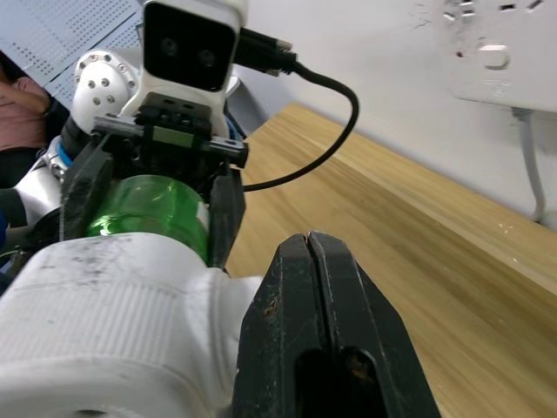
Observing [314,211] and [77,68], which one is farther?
[314,211]

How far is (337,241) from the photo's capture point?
9.4 cm

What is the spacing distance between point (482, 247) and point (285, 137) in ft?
1.269

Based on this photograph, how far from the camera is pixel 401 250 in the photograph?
382mm

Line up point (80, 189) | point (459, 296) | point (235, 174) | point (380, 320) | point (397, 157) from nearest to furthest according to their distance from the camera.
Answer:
point (380, 320) < point (80, 189) < point (235, 174) < point (459, 296) < point (397, 157)

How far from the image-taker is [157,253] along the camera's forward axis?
0.298ft

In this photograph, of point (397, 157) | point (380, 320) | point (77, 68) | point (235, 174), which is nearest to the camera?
point (380, 320)

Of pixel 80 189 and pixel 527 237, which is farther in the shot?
pixel 527 237

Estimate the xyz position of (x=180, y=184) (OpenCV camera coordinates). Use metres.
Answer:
(-0.041, -0.011, 0.135)

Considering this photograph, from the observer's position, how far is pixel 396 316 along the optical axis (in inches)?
2.63

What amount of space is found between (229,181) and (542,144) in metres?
0.245

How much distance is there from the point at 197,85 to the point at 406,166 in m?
0.349

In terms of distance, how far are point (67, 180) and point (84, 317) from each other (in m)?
0.083

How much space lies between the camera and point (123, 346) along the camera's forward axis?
0.067 metres

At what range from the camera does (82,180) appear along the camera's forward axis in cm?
13.0

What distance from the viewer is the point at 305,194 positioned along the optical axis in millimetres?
504

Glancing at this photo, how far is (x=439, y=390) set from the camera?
0.967 feet

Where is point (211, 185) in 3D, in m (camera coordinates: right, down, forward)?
(-0.035, -0.013, 0.169)

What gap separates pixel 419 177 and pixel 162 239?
395mm

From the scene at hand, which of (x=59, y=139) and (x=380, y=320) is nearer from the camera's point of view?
(x=380, y=320)

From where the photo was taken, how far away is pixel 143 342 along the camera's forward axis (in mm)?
69

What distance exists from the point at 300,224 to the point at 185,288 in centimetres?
39.1

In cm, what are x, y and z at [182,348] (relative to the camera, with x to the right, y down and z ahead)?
(-2.2, 2.9, 7.3)
